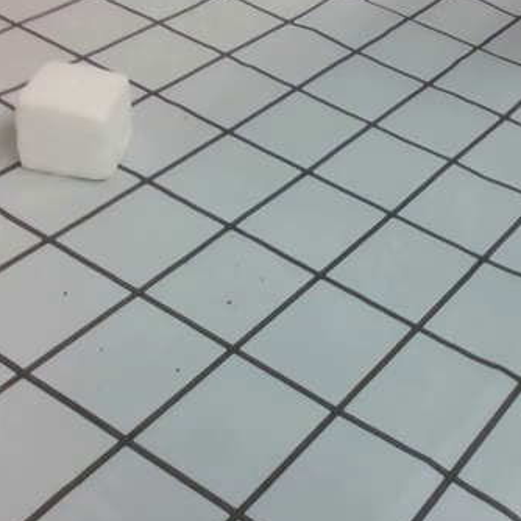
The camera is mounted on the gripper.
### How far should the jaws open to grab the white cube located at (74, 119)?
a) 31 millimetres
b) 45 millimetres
b

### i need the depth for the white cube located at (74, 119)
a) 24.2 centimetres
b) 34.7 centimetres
b

